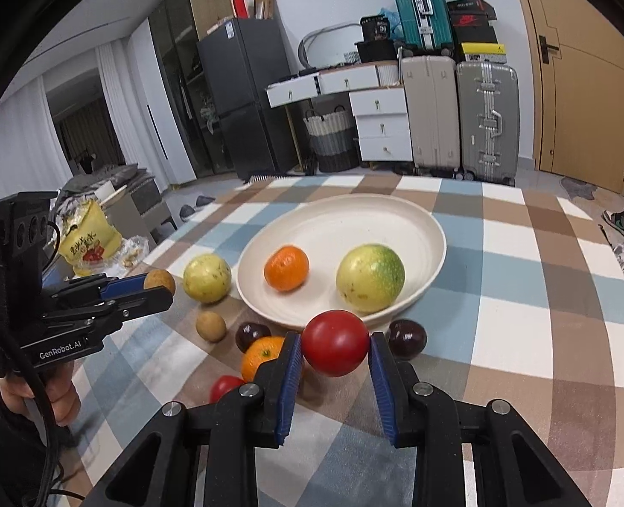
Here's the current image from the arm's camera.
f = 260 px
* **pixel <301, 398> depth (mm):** 154
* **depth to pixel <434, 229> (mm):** 228
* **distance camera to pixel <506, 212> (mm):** 259
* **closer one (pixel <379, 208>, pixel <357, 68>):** pixel <379, 208>
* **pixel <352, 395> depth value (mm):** 147
